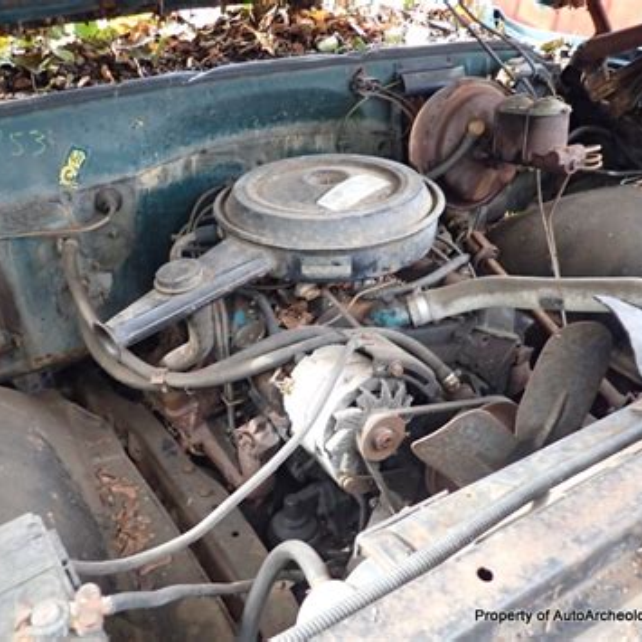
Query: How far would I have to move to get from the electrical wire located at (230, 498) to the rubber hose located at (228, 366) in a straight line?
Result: 0.29 m or so.
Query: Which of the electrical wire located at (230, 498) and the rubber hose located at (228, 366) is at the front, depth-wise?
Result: I'd say the electrical wire.
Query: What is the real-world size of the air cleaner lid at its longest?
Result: Looks like 0.37 m.
